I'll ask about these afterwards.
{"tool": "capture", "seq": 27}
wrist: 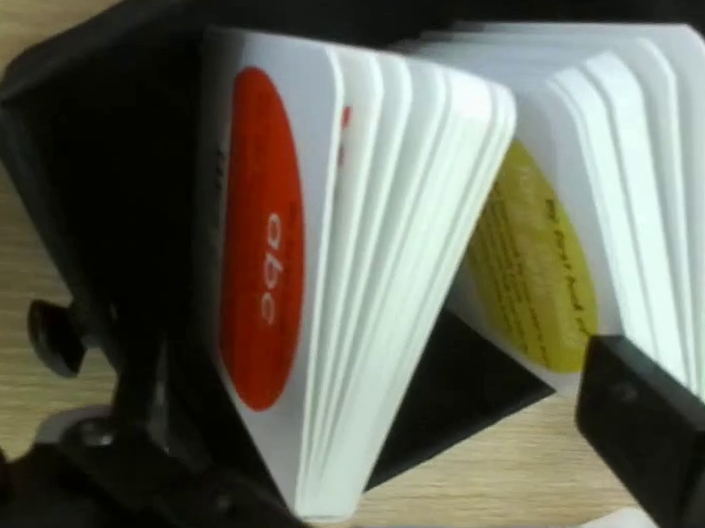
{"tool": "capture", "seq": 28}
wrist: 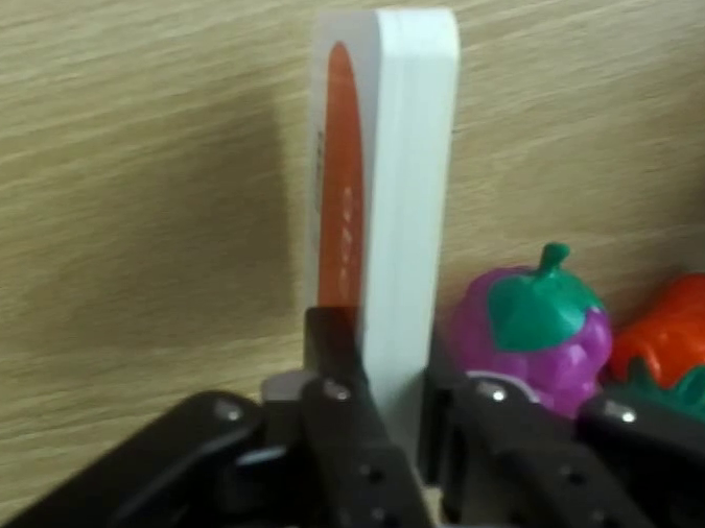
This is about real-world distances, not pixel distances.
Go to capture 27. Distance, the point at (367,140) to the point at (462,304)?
about 122 mm
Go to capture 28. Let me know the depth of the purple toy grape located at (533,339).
about 229 mm
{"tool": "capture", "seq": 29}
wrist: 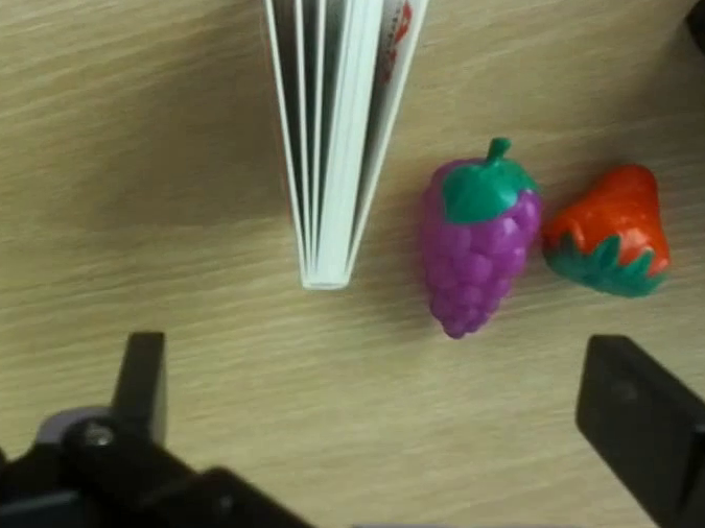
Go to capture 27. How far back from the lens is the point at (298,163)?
about 146 mm
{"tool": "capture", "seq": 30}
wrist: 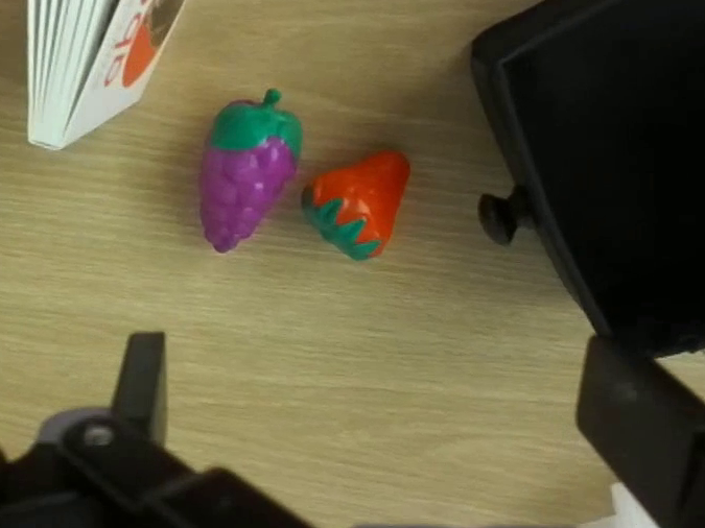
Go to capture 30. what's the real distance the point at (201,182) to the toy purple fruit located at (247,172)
about 29 mm
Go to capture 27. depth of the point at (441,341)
about 259 mm
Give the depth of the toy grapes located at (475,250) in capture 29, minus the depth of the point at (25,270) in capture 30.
-111 mm
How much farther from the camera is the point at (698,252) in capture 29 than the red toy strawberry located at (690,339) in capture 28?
100 mm
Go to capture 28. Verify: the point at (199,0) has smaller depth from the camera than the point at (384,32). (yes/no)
no
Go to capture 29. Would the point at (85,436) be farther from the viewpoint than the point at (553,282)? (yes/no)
no
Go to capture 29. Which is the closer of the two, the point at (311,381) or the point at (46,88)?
the point at (46,88)
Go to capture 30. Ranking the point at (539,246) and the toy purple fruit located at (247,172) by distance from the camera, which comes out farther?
the point at (539,246)
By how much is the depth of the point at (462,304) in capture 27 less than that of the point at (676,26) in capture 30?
95 mm
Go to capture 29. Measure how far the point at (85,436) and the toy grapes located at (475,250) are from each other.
about 201 mm
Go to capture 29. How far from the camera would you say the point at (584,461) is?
about 383 mm
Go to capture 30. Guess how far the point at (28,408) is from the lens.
about 435 mm
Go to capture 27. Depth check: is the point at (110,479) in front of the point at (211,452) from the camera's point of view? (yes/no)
yes
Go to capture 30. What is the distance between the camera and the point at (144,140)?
about 370 mm
